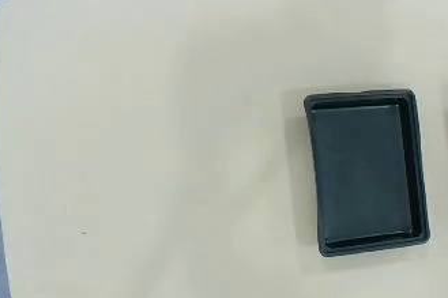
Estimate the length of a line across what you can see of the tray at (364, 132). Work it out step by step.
Physical size ≈ 18.8 cm
Edge pixels: (359, 93), (374, 249)
Size in the image = √((374 − 359)² + (249 − 93)²) = 157 px
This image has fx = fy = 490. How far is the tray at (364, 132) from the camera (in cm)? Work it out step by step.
Distance from the camera = focal length × physical size ÷ size in the image = 490 × 18.8 ÷ 157 = 58.7 cm
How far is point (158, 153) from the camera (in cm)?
56.6
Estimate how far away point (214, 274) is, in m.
0.584
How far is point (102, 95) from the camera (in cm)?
55.1
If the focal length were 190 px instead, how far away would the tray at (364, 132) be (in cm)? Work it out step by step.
Distance from the camera = focal length × physical size ÷ size in the image = 190 × 18.8 ÷ 157 = 22.8 cm
